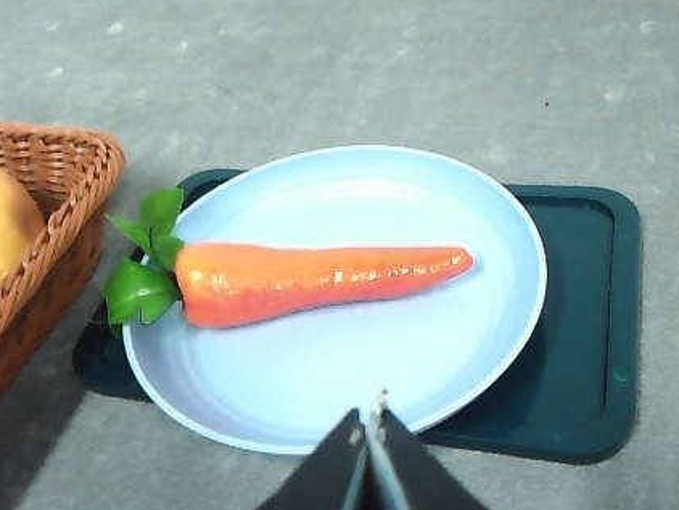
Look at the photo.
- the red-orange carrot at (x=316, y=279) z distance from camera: 13.2 in
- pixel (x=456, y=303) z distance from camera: 13.6 in
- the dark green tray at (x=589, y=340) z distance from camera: 12.8 in
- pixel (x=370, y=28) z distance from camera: 22.2 in
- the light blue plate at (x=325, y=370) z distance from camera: 13.0 in
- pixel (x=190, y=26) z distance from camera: 24.1 in
